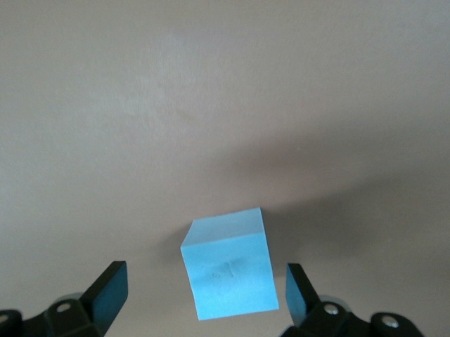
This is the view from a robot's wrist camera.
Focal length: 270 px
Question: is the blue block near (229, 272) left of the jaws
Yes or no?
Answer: No.

